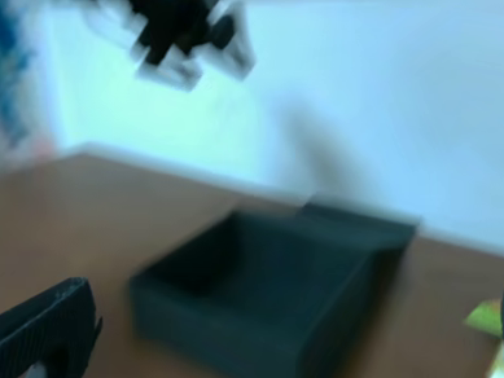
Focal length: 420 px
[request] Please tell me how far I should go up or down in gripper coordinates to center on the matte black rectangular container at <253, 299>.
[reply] down: 30.0 centimeters
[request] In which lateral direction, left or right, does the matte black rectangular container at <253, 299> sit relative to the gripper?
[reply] left
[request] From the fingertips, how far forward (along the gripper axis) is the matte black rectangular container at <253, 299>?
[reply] about 32.0 centimeters
